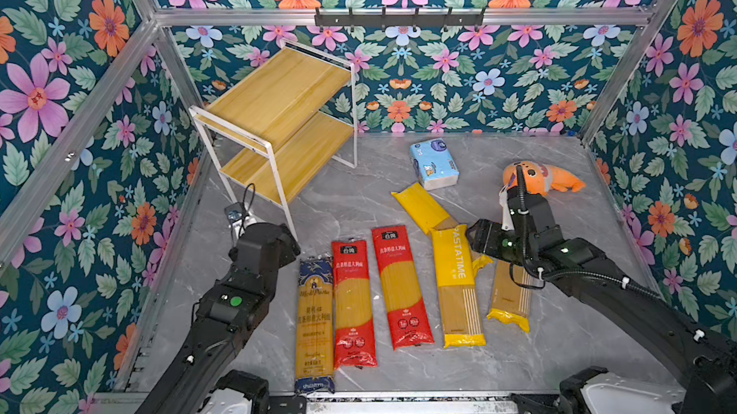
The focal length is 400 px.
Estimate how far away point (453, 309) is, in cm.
87.0
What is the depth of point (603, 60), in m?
1.06
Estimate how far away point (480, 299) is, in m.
0.90
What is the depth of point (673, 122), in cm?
91.5
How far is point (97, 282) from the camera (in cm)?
81.2
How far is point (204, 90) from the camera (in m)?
1.14
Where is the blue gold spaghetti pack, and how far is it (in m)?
(316, 336), 0.835 m
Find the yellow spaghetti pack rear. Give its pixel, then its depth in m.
(431, 215), 1.027 m
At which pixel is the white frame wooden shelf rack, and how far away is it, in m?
(291, 115), 0.815 m
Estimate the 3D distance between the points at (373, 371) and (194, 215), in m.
0.63
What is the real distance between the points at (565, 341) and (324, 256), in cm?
56.7
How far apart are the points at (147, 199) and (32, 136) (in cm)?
34.8
